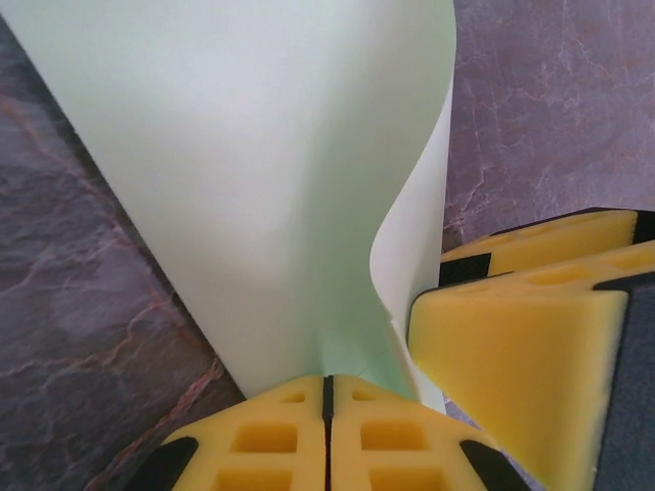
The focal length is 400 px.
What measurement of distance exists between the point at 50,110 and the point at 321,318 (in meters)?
0.06

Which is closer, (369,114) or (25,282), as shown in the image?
(25,282)

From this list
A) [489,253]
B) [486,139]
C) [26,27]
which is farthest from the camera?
[486,139]

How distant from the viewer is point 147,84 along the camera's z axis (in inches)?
2.69

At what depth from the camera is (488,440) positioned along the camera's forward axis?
0.06m

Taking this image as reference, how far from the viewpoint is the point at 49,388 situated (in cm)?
6.5

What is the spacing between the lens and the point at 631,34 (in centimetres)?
22.8

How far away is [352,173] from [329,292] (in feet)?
0.09

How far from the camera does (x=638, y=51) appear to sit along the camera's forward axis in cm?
23.5

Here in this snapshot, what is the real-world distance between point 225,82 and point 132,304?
4.5 centimetres

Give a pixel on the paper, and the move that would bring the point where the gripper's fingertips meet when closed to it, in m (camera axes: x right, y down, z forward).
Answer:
(257, 184), offset (-0.014, -0.047, -0.012)

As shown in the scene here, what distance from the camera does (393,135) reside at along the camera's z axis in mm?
107

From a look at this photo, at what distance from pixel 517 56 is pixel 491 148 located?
1.62 inches

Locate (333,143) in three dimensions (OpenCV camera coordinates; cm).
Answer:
(0.2, -2.4, 9.3)

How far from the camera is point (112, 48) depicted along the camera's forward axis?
6.5 cm

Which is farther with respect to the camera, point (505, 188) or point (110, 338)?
point (505, 188)

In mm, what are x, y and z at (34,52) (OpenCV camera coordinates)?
(-45, -30, 62)

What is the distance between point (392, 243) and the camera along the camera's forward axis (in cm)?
9.8
